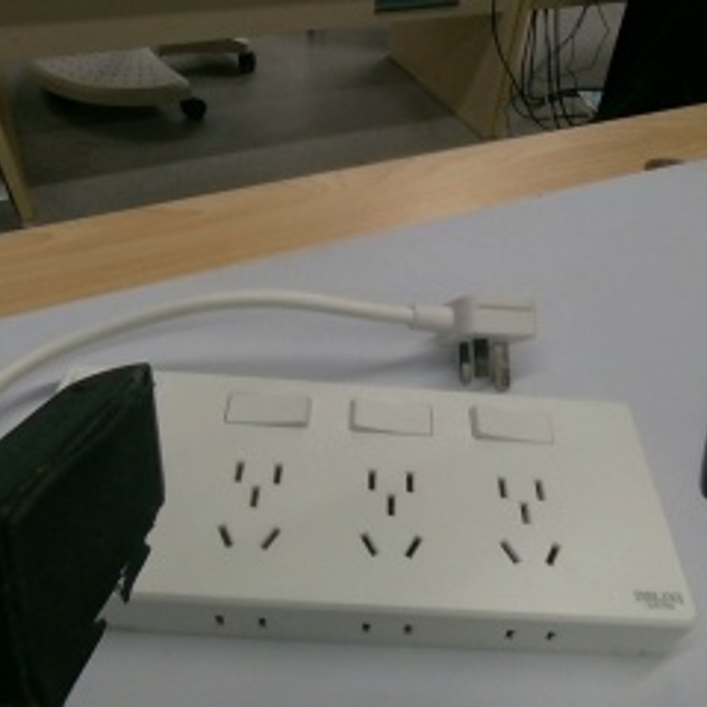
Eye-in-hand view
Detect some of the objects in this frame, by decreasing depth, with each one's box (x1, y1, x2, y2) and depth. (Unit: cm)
- black cable: [521, 12, 548, 130], 179.0 cm
- white power strip: [106, 374, 695, 651], 20.4 cm

